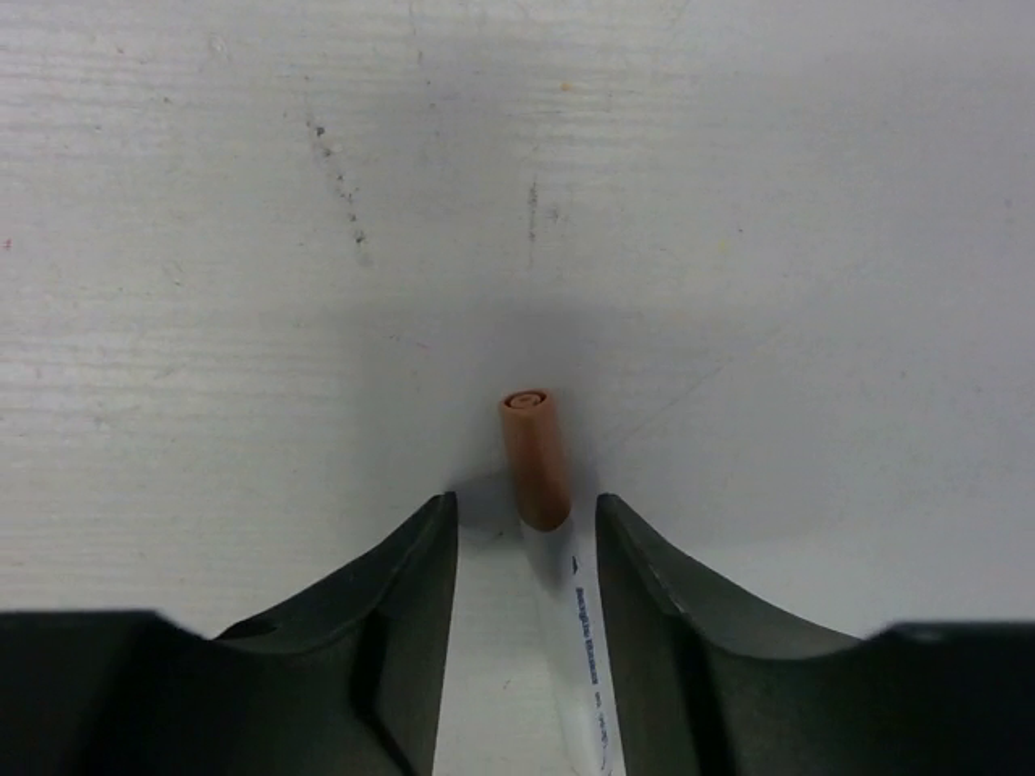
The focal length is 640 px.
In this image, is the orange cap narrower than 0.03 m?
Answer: Yes.
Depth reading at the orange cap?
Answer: 0.143 m.
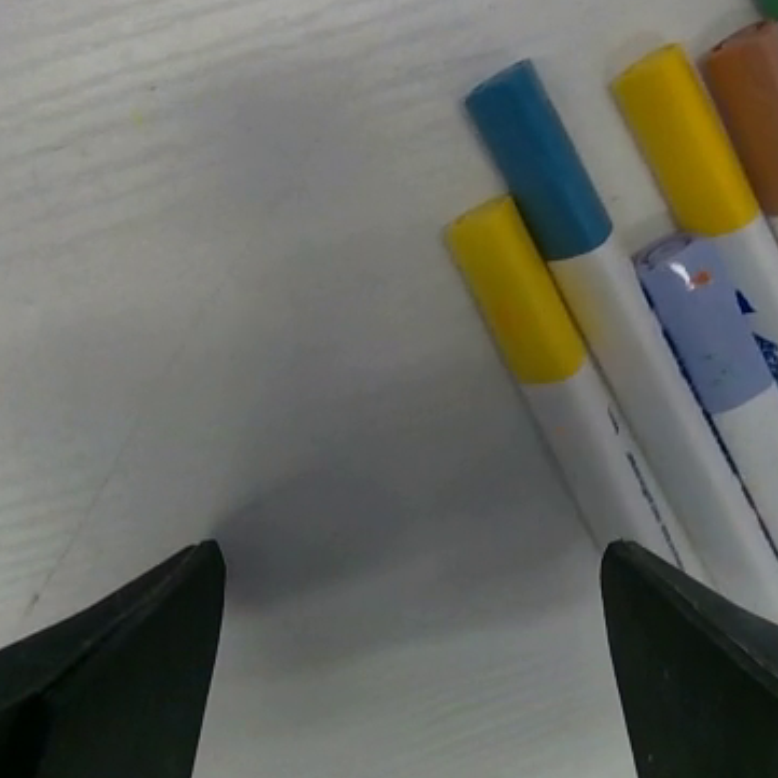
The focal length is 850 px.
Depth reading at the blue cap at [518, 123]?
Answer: 0.132 m.
